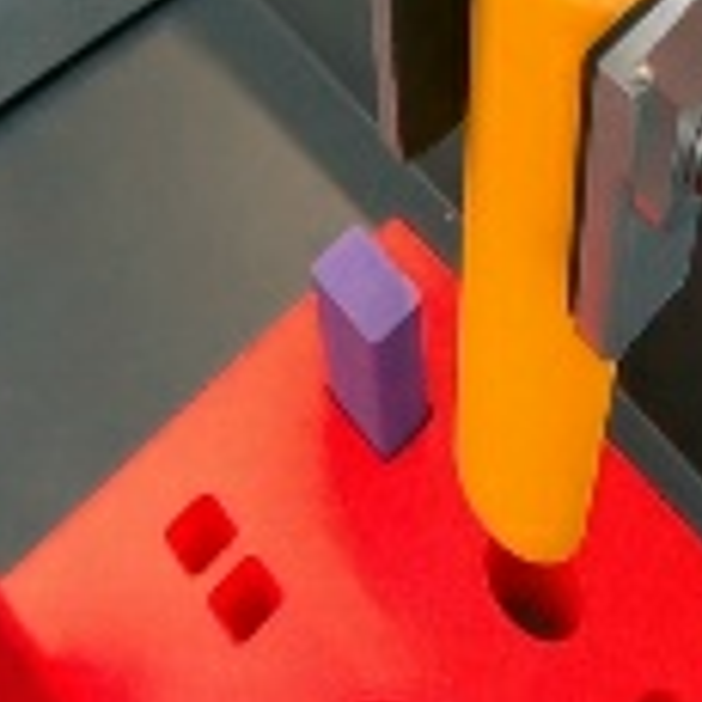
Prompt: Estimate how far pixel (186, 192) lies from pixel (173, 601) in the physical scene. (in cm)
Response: 18.8 cm

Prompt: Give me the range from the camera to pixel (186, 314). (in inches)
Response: 17.0 in

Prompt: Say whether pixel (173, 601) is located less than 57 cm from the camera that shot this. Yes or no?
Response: yes

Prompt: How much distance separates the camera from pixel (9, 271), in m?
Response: 0.452 m

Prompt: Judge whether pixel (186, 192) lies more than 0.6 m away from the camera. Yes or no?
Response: no

